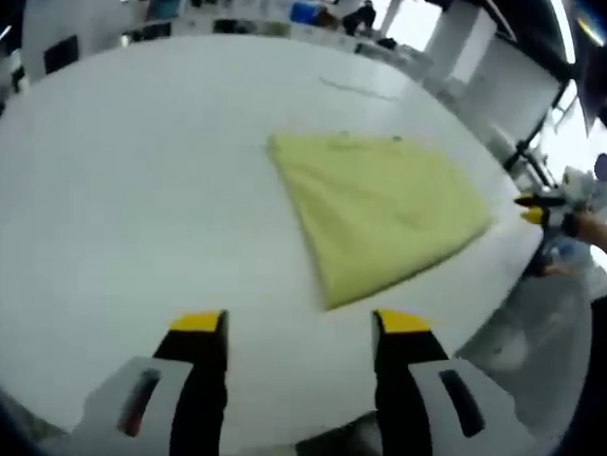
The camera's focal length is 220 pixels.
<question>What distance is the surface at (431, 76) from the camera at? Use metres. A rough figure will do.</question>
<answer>2.53 meters</answer>
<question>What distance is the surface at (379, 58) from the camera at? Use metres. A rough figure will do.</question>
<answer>2.06 meters</answer>
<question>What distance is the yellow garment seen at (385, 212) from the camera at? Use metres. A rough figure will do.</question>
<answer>0.26 meters</answer>
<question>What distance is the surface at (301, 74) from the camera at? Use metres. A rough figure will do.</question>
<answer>0.47 meters</answer>
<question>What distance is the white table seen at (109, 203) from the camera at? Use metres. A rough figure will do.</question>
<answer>0.17 meters</answer>
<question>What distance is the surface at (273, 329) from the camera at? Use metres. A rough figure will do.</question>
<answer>0.16 meters</answer>
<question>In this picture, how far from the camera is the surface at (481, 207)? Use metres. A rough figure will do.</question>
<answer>0.36 meters</answer>
